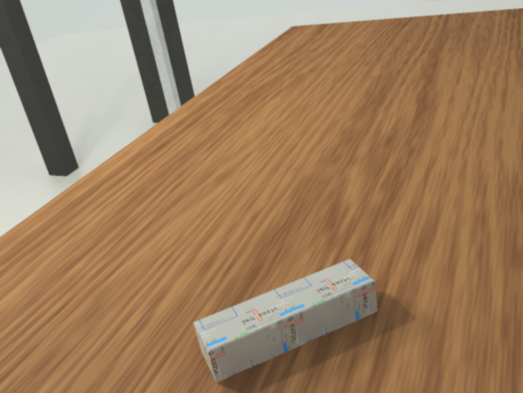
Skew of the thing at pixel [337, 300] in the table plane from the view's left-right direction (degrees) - 23 degrees
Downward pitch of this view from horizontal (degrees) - 28 degrees
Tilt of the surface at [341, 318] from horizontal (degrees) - 90 degrees
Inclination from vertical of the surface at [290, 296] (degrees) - 90 degrees
